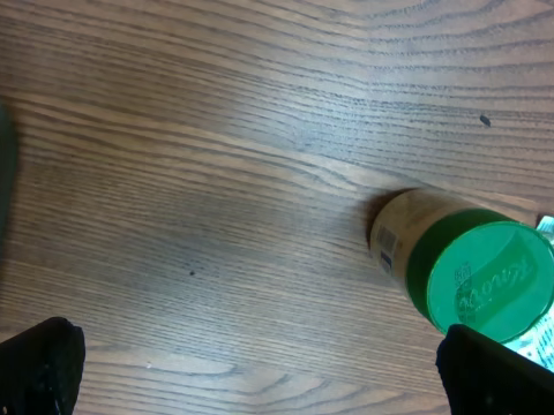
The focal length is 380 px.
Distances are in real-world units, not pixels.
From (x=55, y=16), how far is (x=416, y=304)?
26.0 cm

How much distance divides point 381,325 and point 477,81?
0.584ft

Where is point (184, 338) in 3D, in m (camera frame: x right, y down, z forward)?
(-0.067, 0.094, 0.265)

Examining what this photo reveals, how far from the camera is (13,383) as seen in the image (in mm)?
70

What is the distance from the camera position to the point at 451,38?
0.238 meters

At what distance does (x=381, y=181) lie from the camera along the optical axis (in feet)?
0.831

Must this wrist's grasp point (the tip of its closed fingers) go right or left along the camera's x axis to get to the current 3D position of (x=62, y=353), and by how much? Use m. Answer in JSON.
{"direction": "left", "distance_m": 0.046}

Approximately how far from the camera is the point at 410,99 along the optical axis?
24.3 centimetres

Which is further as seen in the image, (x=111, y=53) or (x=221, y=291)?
(x=221, y=291)

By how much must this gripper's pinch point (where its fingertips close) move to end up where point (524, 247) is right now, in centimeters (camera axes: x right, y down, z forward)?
(12.1, -1.5, 8.5)

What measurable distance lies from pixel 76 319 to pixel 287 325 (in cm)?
14.9

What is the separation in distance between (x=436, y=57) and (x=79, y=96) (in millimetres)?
224

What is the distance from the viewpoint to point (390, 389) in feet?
0.954

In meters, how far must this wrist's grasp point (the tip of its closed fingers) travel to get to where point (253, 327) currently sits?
0.182

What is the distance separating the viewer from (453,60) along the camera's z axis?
0.789 feet

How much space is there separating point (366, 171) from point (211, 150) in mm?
102

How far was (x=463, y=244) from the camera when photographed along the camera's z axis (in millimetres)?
178

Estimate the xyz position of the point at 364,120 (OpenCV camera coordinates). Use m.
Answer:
(0.055, -0.056, 0.244)

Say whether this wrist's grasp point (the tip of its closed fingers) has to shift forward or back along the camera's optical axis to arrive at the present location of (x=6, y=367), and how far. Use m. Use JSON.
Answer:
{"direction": "back", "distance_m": 0.027}

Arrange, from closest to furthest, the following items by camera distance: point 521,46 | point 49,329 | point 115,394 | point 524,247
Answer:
point 49,329
point 524,247
point 521,46
point 115,394

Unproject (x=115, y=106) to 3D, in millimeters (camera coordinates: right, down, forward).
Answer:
(-100, -63, 227)

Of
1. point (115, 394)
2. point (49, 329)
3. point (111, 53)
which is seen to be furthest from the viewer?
point (115, 394)

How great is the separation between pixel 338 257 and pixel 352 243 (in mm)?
13

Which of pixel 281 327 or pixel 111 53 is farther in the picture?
pixel 281 327

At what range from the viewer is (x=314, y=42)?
230 millimetres

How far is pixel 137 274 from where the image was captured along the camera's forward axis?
252 mm

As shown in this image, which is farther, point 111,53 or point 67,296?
point 67,296
